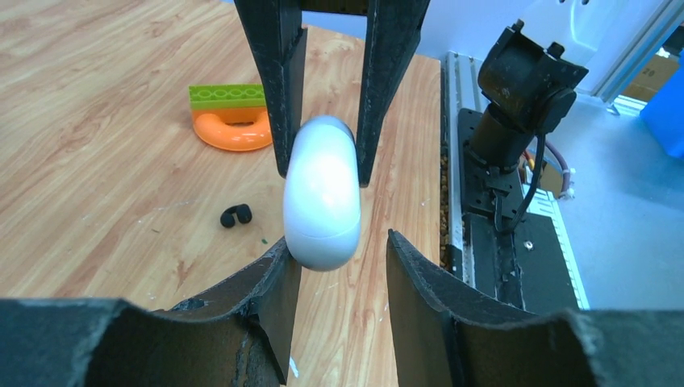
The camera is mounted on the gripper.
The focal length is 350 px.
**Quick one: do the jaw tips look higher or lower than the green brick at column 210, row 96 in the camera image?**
Lower.

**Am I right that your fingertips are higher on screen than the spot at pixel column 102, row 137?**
No.

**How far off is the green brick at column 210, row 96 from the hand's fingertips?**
Approximately 28.7 centimeters.

